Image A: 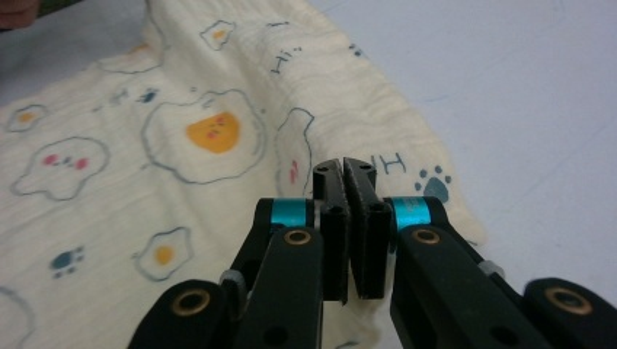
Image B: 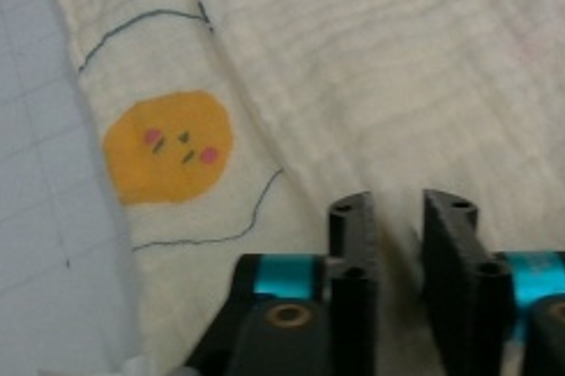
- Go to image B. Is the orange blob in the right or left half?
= left
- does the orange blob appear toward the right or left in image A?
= left
